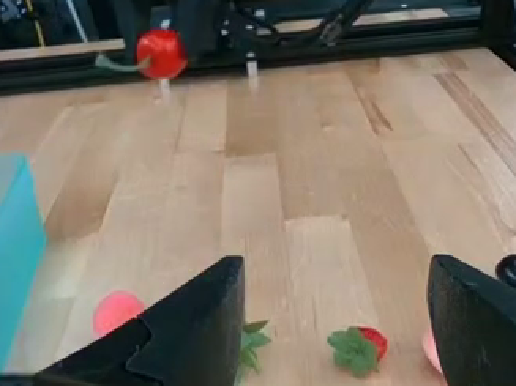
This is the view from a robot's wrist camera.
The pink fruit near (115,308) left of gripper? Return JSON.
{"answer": true}

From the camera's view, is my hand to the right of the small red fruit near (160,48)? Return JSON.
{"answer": true}

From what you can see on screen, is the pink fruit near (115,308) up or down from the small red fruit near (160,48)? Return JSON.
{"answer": "down"}

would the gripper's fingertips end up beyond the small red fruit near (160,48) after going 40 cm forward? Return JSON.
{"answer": true}

